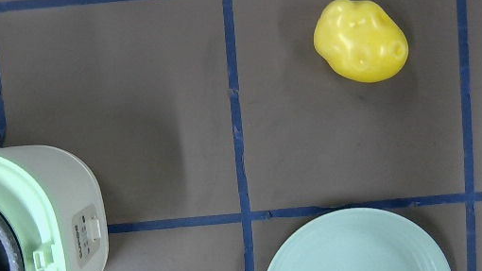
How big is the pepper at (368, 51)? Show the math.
Physical span ≈ 9.0 cm
Opposite edges: (328, 6), (391, 76)
Span in pixels = √((391 − 328)² + (76 − 6)²) = 94 px
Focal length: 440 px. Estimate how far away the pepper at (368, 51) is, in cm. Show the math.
Distance from the camera = focal length × physical span / span in pixels = 440 × 9.0 / 94 = 42.1 cm
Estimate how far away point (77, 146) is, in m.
0.459
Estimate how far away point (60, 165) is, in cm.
37.0
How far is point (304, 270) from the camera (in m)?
0.465
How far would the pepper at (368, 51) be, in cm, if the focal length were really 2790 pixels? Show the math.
Distance from the camera = focal length × physical span / span in pixels = 2790 × 9.0 / 94 = 267.1 cm
